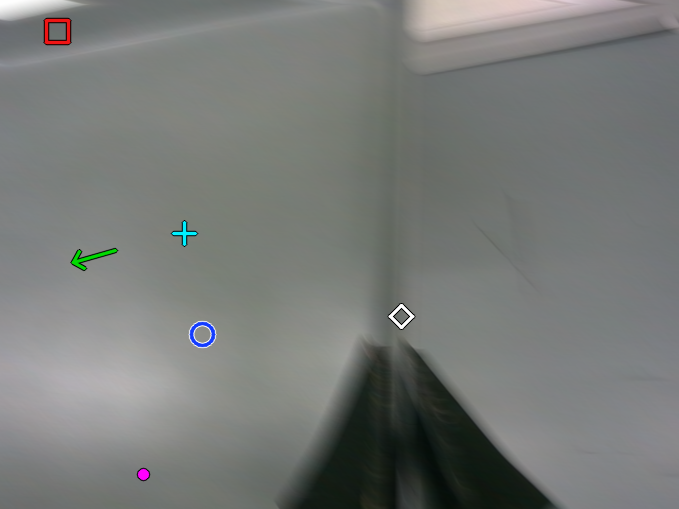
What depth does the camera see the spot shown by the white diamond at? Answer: Roughly 10.2 cm
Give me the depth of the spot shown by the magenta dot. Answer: Roughly 11.1 cm
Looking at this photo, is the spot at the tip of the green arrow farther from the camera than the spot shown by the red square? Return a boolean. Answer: False
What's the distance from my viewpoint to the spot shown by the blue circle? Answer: Roughly 12.4 cm
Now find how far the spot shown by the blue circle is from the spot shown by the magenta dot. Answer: Roughly 3.9 cm
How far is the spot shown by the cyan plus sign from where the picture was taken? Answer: Roughly 14.3 cm
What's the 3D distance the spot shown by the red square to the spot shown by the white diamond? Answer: Roughly 21.8 cm
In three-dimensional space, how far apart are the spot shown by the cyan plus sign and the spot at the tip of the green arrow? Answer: Roughly 4.2 cm
